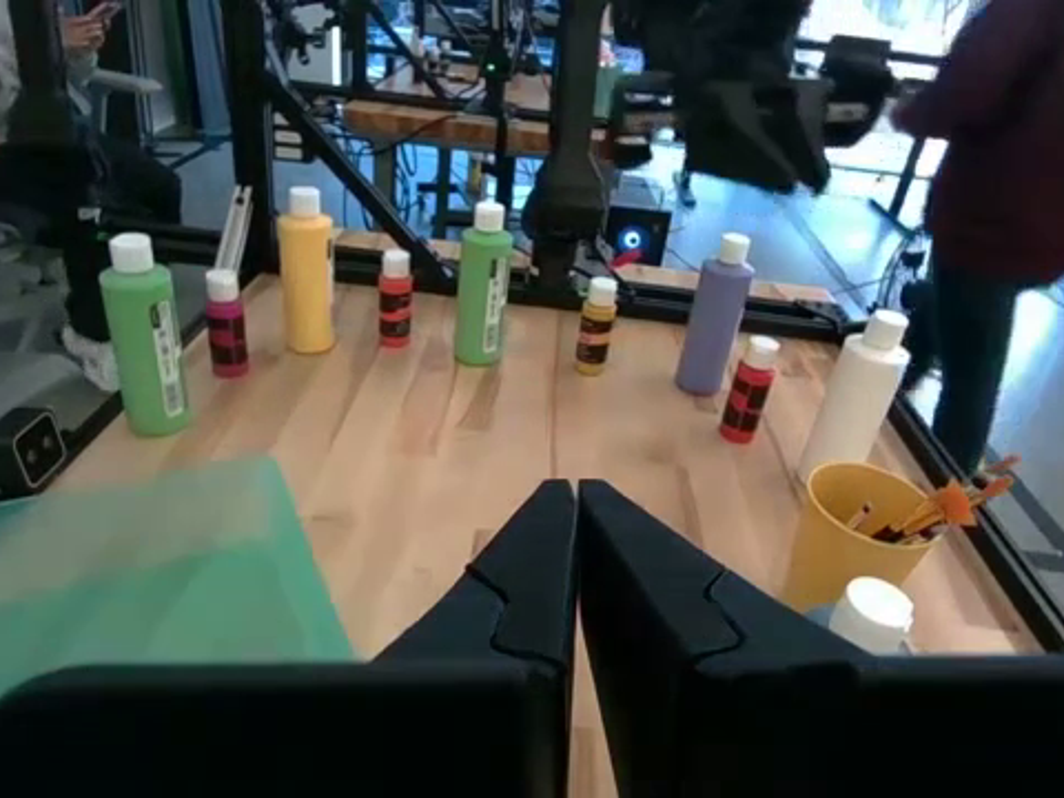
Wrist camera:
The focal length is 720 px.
On a mirror-reversed display of this view, which side of the yellow cup would the yellow bottle at (307, 224) show up on, right or left?
Options: right | left
Answer: right
For an observer way out past the yellow cup and the yellow bottle at (307, 224), facing the camera, which would be the background object, the yellow bottle at (307, 224) or the yellow cup?
Options: the yellow bottle | the yellow cup
Answer: the yellow cup
Suppose a depth sensor read the yellow cup as exactly as far away as the yellow bottle at (307, 224), and the reading for the yellow bottle at (307, 224) was accurate. Was the reading for the yellow cup too low or too high?
Options: too high | too low
Answer: too high
To separate the yellow cup from the green bottle at (138, 291) by inserting the gripper between them, on which side of the yellow cup does it enter in the image, left or right?
Options: left | right
Answer: left
Which way would a fan aimed from the white bottle at (872, 362) at the green bottle at (138, 291) push the air, right or left as seen by the camera?
Options: left | right
Answer: left
After turning the printed photo 360 degrees, which side of the white bottle at (872, 362) is the yellow bottle at (307, 224) on, right or left?
Options: left | right
Answer: left
